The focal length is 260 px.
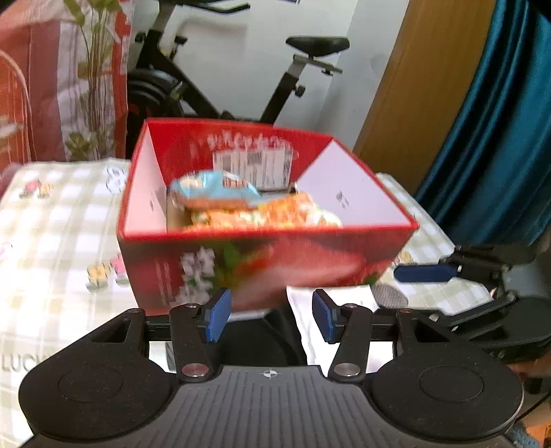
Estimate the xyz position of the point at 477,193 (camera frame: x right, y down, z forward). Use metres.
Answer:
(0.686, -0.132, 0.649)

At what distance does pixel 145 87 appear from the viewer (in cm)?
83.2

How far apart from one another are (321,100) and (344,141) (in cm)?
40.6

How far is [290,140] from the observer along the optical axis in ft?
1.289

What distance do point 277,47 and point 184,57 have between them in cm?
46.2

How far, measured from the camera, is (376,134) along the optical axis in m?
0.736

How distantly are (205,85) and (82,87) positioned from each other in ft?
2.397

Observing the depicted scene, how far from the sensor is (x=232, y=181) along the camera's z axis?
0.327 meters

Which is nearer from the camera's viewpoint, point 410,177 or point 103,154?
point 103,154

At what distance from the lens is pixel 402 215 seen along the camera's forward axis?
0.286 m

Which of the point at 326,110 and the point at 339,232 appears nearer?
the point at 339,232

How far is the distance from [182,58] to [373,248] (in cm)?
127.3

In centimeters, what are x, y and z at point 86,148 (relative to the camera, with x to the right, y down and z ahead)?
(-58.0, -26.6, 62.4)

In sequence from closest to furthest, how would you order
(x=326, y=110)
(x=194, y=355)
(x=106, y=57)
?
(x=194, y=355) → (x=106, y=57) → (x=326, y=110)

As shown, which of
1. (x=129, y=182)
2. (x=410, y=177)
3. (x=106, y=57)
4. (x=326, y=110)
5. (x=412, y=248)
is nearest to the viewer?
(x=129, y=182)

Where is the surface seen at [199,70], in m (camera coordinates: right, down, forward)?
(-0.358, -0.805, 1.053)

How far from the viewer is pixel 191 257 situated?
190 millimetres

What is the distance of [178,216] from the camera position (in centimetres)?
35.4

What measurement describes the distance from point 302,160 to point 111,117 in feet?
2.429

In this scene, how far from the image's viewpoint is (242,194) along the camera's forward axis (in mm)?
330

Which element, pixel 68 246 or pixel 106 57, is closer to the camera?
pixel 68 246

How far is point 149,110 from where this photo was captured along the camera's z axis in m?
0.904

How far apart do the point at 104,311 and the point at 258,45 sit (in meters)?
1.260
